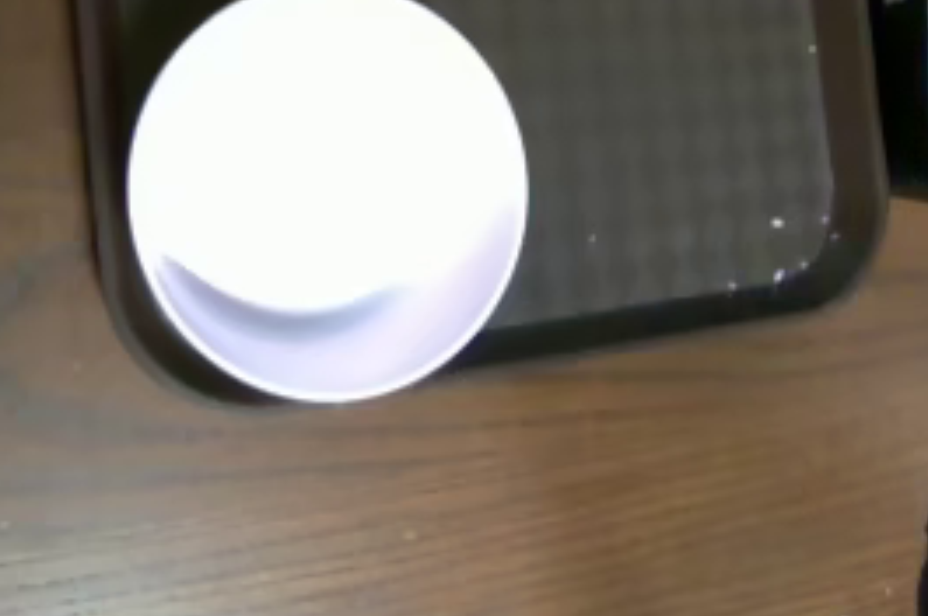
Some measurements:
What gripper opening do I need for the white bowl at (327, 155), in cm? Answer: 11.8
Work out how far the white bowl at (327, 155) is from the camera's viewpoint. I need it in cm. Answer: 36.4
